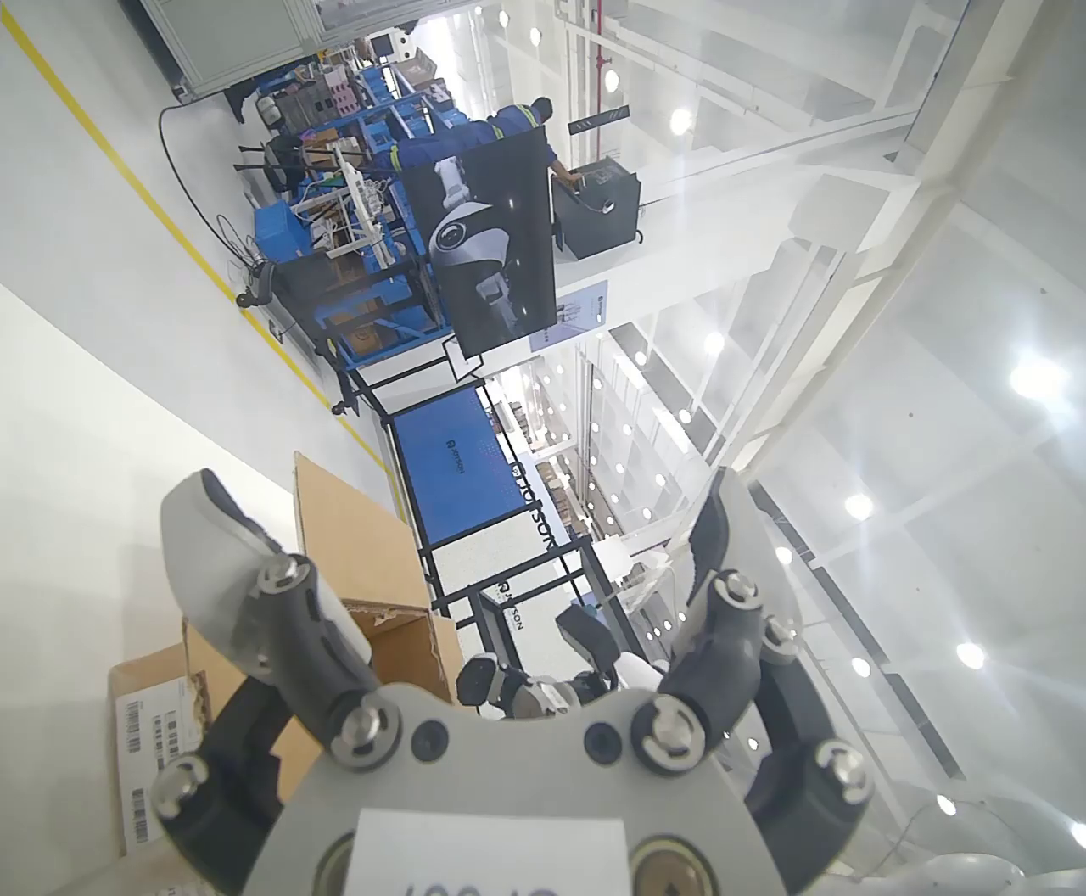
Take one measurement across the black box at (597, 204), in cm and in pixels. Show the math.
Physical size ≈ 70.3 cm
Opposite edges: (584, 166), (613, 246)
Size in pixels = sqrt((613 - 584)^2 + (246 - 166)^2) = 85 px
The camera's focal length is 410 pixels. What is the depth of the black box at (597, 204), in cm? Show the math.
Distance from the camera = focal length * physical size / size in pixels = 410 * 70.3 / 85 = 339.1 cm
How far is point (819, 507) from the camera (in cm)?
760.9
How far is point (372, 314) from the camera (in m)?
2.984
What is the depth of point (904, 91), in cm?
424.4
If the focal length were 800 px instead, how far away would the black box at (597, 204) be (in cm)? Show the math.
Distance from the camera = focal length * physical size / size in pixels = 800 * 70.3 / 85 = 661.6 cm
